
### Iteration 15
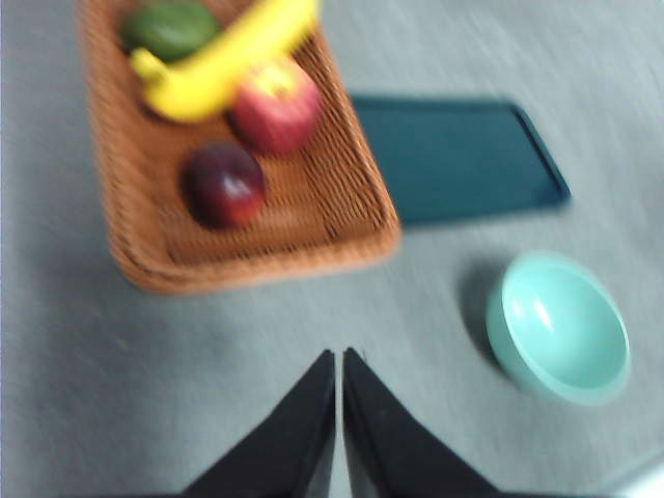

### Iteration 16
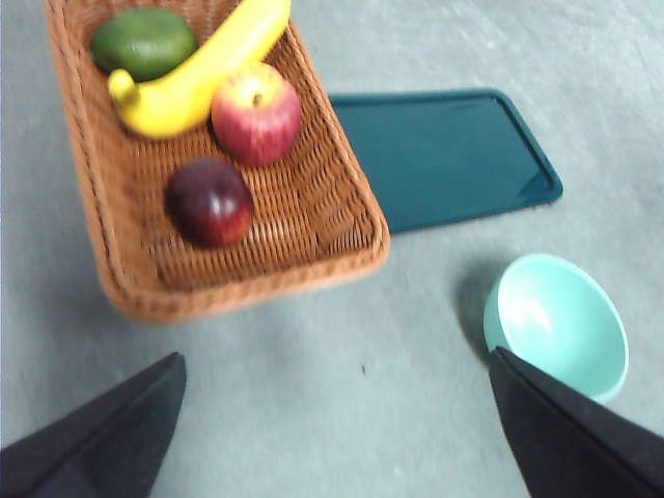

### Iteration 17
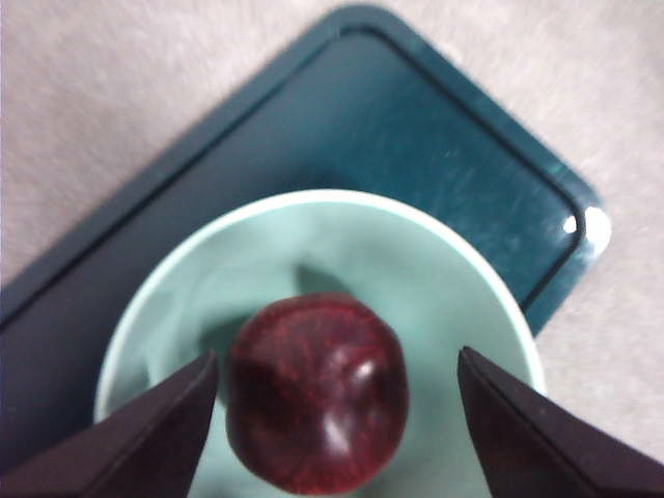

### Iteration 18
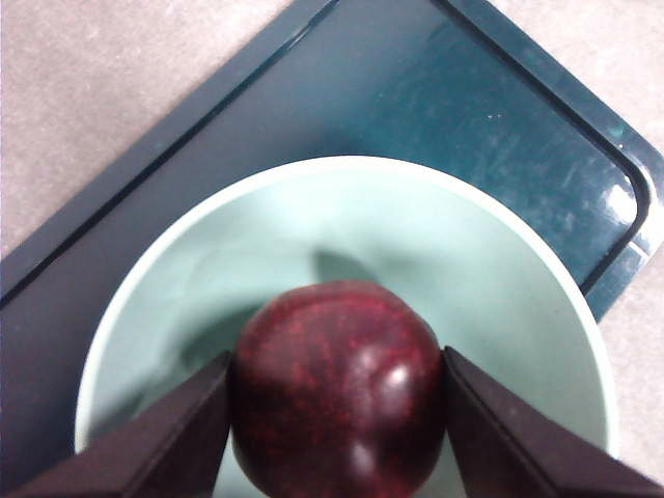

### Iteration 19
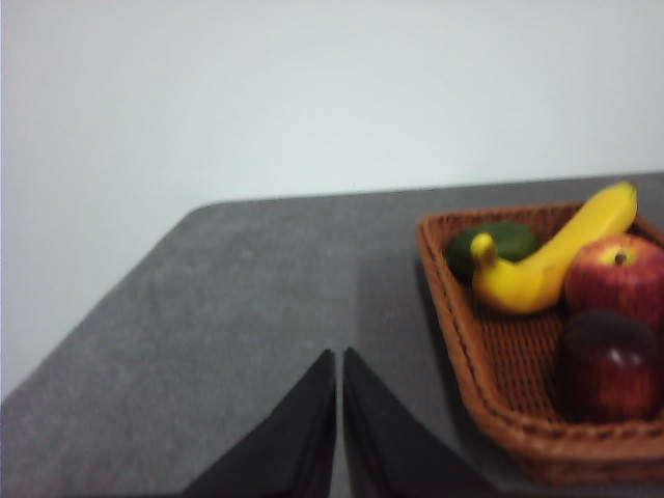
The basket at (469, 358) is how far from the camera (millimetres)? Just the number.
264
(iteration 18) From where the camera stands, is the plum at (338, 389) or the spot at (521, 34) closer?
plum at (338, 389)
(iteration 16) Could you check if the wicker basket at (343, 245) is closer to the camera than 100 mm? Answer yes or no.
No.
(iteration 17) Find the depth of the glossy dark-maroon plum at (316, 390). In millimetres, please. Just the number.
129
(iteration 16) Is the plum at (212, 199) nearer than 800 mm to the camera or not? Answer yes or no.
Yes.
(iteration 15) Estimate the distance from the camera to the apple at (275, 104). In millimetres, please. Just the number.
355
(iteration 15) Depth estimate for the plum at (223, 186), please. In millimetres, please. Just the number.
316
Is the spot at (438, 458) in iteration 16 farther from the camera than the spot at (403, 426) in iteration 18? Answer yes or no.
Yes.
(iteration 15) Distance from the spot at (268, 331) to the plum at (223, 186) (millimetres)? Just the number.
111
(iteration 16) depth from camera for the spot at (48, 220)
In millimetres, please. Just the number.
342
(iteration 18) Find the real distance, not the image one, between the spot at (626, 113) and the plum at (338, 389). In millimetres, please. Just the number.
168
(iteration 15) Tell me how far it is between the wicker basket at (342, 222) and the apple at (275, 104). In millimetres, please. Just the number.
105
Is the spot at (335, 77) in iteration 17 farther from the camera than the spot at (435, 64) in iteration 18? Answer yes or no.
Yes.
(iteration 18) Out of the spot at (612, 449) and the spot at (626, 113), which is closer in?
spot at (612, 449)
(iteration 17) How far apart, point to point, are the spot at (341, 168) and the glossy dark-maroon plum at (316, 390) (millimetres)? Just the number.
108
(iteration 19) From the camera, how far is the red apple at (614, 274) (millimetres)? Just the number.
315
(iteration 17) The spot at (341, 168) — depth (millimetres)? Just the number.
207
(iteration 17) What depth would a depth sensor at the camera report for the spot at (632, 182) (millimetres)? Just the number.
226
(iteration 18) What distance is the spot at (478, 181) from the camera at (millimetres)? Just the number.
178
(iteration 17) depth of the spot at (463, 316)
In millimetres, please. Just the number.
158
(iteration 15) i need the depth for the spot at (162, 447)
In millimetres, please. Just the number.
291
